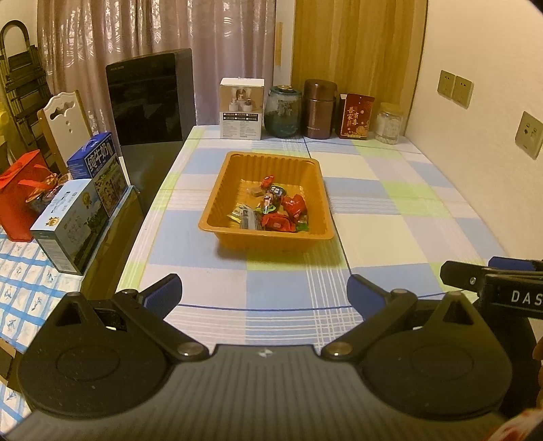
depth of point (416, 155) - 78 cm
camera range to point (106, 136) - 82 cm
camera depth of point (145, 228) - 46 cm
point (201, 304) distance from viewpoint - 35 cm
